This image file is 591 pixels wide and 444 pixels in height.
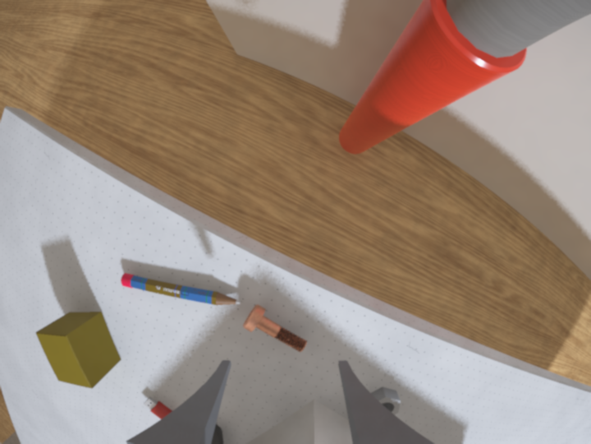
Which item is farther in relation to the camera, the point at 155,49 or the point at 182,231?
the point at 155,49

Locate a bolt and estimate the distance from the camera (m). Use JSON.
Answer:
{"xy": [272, 329], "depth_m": 0.177}

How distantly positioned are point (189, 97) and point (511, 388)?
951mm

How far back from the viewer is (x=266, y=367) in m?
0.196

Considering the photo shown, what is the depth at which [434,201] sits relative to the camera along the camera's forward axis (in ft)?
2.496

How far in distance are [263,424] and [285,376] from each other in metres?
0.066

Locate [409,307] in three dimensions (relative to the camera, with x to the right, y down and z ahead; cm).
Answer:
(35.8, 27.0, 80.8)

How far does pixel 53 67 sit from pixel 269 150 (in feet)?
3.435

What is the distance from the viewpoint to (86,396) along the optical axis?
218 millimetres

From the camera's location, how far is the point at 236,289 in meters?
0.188

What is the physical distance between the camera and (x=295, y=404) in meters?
0.201

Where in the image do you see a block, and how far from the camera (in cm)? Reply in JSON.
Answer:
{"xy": [80, 348], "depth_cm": 15.9}

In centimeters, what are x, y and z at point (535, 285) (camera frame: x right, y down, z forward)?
(91.9, 24.3, 78.1)

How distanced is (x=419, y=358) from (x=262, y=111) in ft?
2.377

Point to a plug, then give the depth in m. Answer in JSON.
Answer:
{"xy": [158, 408], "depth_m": 0.200}

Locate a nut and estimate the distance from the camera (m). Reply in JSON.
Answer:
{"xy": [388, 396], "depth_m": 0.184}

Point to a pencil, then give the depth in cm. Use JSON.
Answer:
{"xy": [176, 290], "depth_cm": 18.0}

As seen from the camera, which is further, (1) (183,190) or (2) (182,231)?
(1) (183,190)

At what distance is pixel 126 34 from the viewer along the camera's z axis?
0.722 m

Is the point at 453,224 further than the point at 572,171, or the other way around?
the point at 453,224

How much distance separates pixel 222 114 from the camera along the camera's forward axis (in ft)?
2.473

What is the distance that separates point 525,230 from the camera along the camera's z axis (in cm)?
75.6
